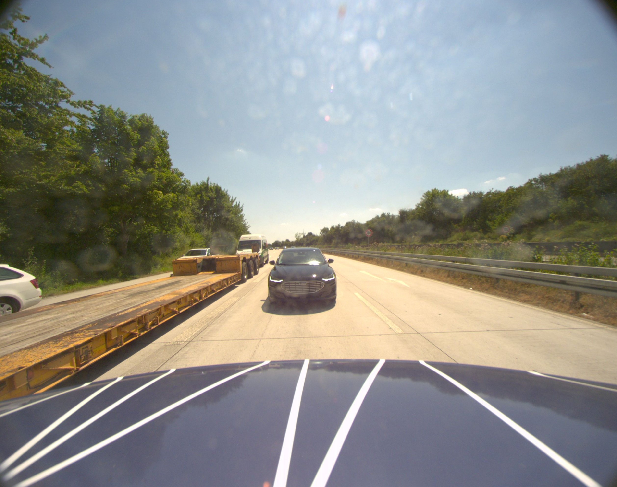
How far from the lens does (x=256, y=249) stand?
12840mm

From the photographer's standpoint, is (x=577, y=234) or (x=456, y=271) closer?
(x=456, y=271)

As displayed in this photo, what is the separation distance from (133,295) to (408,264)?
38.3 ft

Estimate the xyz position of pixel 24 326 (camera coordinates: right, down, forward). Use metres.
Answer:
(-4.77, 1.39, 3.68)

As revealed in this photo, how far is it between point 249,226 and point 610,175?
45.2 meters

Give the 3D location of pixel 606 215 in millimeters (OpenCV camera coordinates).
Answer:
(22813, -2146, 17278)

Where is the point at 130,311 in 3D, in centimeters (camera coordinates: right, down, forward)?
(-338, 130, 419)

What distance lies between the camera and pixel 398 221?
48.4m

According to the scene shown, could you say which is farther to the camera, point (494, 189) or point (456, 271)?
point (494, 189)

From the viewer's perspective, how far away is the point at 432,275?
32.3 feet

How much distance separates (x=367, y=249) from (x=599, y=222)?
1734 cm

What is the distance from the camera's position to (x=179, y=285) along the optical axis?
23.0ft

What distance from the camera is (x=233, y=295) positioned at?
25.3 ft

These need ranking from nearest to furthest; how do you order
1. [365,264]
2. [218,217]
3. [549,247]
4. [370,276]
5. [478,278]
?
[478,278] → [370,276] → [365,264] → [549,247] → [218,217]

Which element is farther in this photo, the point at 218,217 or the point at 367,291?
the point at 218,217

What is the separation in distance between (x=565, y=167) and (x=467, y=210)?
1110 centimetres

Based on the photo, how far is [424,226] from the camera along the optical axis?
1695 inches

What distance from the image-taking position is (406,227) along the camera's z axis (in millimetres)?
46834

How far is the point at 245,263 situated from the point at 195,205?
90.1 ft

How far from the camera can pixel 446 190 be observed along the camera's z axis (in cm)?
3850

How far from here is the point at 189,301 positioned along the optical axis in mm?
5012

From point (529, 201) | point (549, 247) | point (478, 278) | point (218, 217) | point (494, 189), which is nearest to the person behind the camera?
point (478, 278)

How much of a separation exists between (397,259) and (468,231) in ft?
73.2
